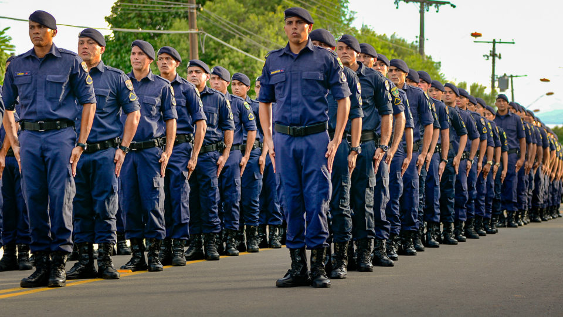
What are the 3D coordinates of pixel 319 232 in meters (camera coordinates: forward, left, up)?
(7.17, -0.32, -0.62)

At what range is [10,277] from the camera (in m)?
8.09

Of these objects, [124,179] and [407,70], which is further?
[407,70]

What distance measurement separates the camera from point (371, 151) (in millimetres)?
8453

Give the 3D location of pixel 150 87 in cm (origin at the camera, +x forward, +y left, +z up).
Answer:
(869, 133, 73)

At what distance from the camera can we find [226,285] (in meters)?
7.27

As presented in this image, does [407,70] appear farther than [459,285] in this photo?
Yes

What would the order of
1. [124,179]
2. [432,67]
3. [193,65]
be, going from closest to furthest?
[124,179]
[193,65]
[432,67]

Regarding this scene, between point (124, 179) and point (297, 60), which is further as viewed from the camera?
point (124, 179)

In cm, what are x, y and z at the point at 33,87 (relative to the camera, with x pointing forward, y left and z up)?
(715, 208, 60)

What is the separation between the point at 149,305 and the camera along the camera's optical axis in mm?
6148

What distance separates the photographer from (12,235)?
29.6ft

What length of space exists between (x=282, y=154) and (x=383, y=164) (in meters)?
1.94

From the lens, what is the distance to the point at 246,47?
45156 mm

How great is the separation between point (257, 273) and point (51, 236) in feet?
6.76

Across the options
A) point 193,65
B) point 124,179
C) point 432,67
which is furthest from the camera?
point 432,67

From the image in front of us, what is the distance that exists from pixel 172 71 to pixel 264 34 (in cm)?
3618

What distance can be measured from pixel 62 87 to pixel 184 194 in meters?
2.36

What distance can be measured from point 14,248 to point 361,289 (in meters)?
4.07

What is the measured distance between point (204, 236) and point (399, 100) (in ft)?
8.98

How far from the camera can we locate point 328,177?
7.27 metres

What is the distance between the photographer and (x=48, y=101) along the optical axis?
7.12m

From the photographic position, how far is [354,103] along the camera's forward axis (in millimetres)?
7801
